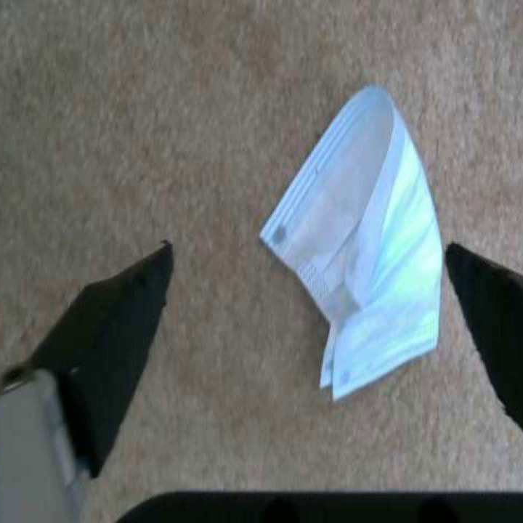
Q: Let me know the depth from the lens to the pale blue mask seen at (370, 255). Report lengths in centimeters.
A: 19.4 centimeters or so.
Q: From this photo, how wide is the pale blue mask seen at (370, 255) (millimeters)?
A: Close to 90 millimeters.
